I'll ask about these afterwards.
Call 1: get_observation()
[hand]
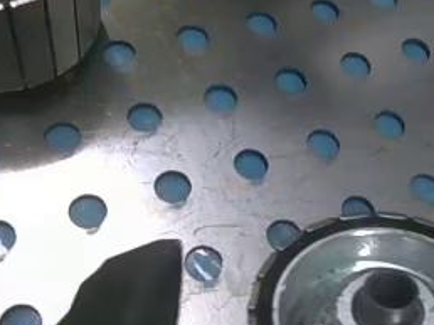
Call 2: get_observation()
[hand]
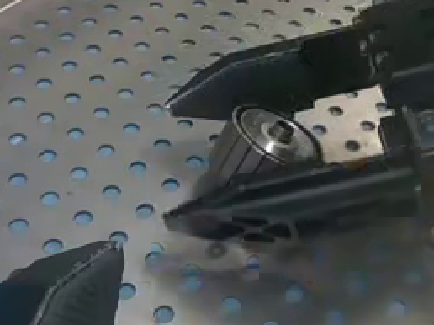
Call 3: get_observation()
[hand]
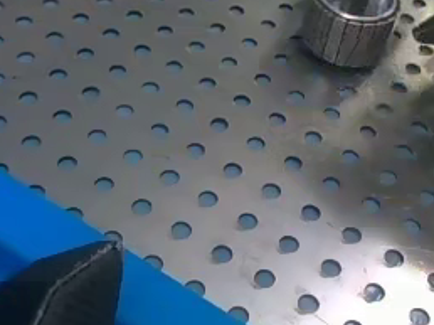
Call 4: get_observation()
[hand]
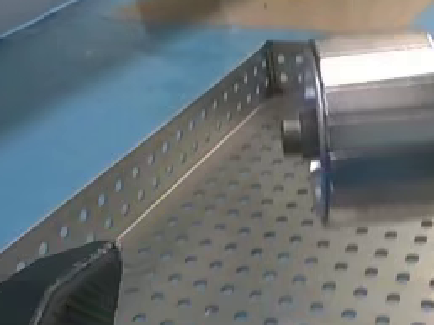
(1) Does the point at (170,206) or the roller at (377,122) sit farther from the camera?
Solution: the point at (170,206)
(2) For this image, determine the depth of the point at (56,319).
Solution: about 76 mm
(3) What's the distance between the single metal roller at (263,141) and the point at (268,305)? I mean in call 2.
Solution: about 51 mm
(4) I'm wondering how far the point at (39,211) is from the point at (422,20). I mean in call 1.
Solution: about 89 mm
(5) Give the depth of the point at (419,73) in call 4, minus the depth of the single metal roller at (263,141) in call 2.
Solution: -87 mm
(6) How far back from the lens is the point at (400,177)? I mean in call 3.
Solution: about 225 mm
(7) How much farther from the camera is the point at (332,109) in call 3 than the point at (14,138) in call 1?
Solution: 126 mm
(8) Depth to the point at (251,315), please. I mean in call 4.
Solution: about 279 mm
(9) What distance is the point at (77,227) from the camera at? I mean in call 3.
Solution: about 129 mm
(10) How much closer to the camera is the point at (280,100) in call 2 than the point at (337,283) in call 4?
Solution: 55 mm
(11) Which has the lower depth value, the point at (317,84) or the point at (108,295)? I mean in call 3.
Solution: the point at (108,295)
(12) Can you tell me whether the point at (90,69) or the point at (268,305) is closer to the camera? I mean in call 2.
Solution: the point at (268,305)
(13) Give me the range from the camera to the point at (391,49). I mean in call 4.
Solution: about 125 mm
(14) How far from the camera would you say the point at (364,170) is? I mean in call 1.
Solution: about 122 mm
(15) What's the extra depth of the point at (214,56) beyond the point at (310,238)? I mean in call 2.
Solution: about 71 mm
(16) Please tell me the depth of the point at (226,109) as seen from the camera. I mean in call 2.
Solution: about 235 mm
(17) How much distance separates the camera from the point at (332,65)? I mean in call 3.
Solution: about 262 mm
